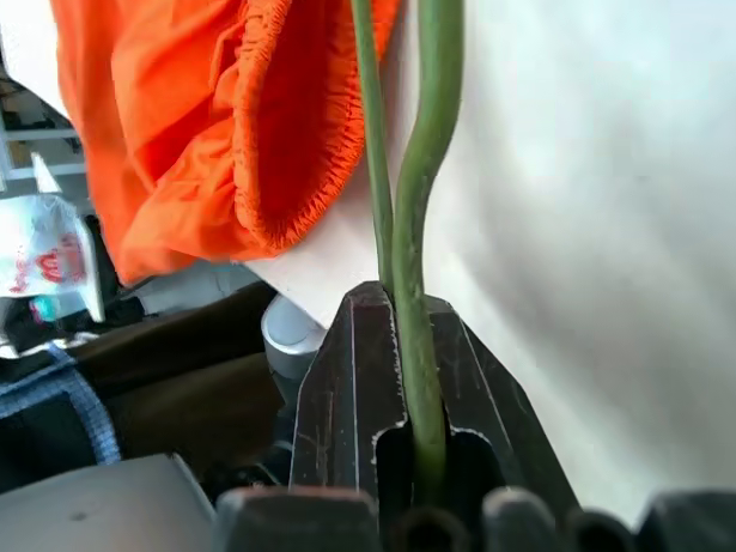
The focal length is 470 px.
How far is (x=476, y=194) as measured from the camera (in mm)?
122

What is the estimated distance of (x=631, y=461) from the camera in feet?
0.37

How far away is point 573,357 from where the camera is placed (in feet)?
0.38

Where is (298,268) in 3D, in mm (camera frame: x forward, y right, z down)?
(185, -27, -3)

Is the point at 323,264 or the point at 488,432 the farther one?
the point at 323,264

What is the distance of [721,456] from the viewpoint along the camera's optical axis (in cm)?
9.8

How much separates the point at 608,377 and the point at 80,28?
11.05 inches

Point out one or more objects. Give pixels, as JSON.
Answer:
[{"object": "gathered waistband", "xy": [281, 164]}]

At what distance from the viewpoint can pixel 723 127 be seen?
0.08 m

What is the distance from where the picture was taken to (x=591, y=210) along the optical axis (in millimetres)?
102

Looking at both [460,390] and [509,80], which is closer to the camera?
[460,390]

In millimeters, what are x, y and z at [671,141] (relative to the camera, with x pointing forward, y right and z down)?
(90, 57, -25)

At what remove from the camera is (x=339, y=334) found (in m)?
0.07

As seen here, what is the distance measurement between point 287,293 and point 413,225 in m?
0.14

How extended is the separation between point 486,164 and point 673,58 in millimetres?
43

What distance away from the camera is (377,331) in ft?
0.23

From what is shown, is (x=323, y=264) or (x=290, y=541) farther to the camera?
(x=323, y=264)
